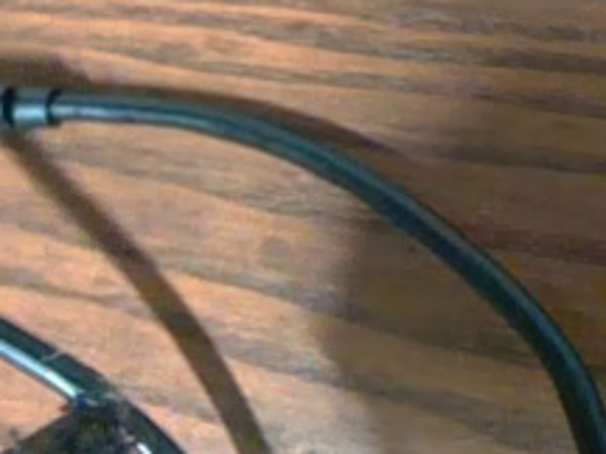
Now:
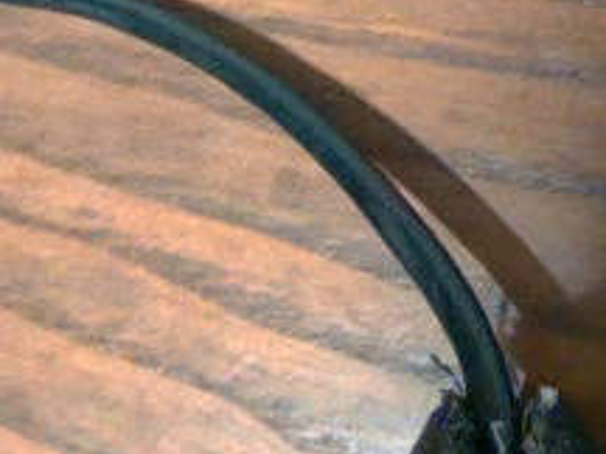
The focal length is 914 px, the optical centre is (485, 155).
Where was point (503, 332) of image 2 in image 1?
moved
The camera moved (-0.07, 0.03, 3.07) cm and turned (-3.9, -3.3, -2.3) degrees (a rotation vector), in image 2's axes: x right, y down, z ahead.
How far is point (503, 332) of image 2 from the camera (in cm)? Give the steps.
In image 1: it moved, so can't triangulate
Depth ~ 10.2 cm
